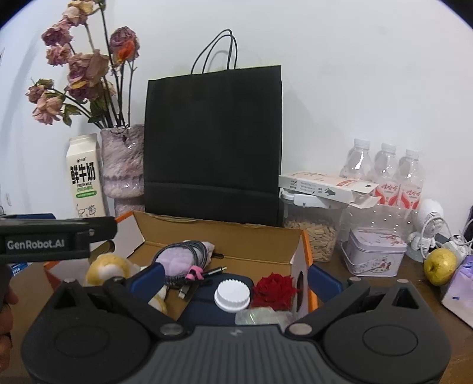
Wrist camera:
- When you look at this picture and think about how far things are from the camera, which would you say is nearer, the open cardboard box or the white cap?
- the white cap
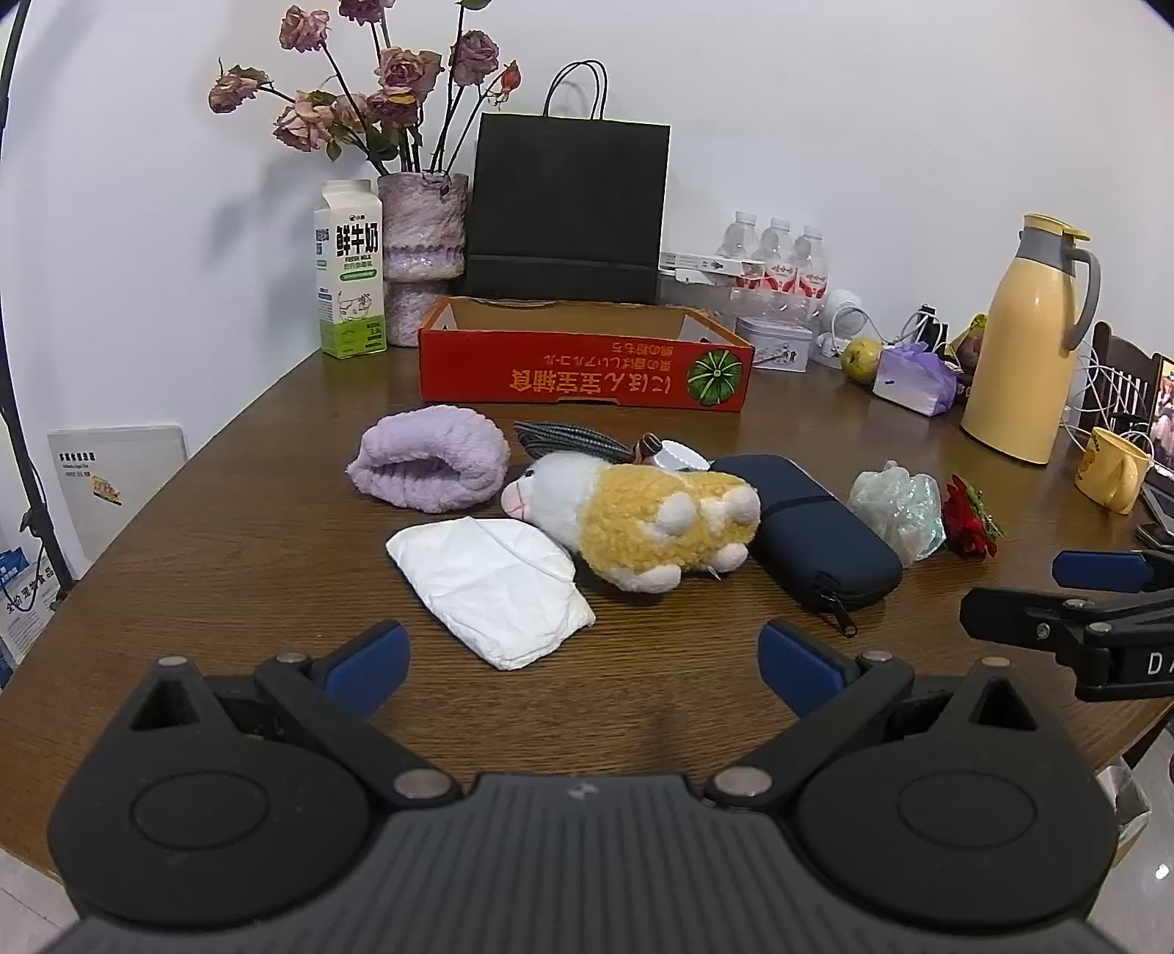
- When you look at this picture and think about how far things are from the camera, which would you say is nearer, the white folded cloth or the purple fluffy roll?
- the white folded cloth
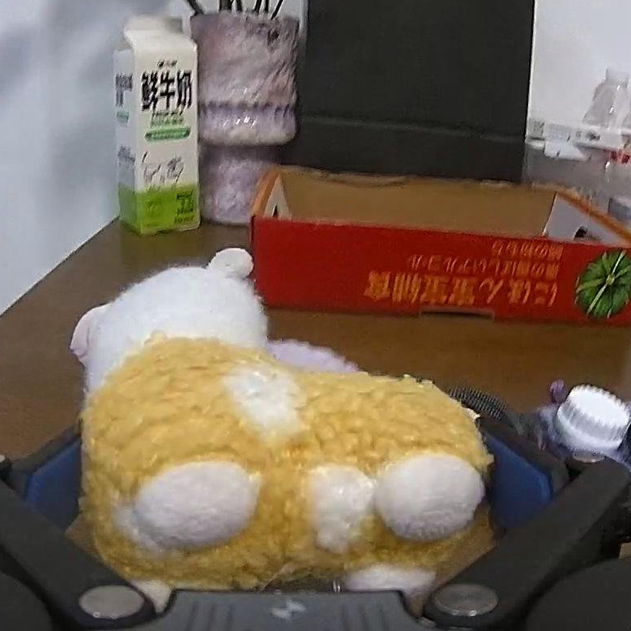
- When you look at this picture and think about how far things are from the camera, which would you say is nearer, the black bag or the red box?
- the red box
